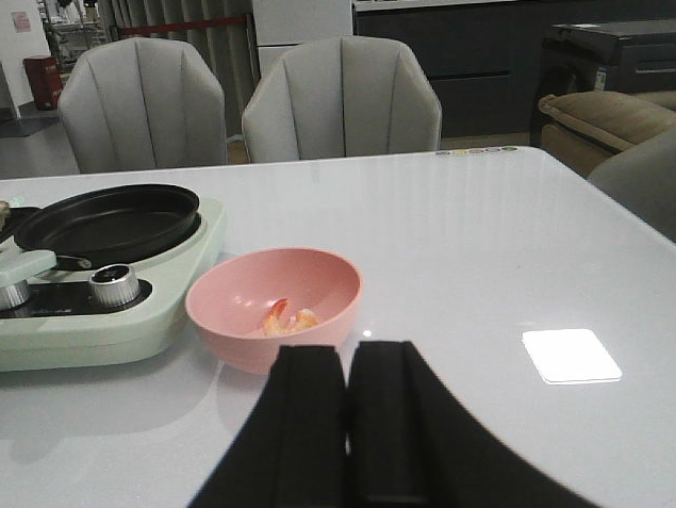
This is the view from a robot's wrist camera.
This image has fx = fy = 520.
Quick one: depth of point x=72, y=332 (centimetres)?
I'd estimate 36.3 cm.

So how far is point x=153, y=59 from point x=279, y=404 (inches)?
About 70.8 in apart.

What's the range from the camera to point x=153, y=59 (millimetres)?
The camera is 1666 mm from point x=153, y=59.

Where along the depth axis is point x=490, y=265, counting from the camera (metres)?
About 0.527 m.

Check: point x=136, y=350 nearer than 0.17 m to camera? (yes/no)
no

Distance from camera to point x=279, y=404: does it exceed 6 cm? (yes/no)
yes

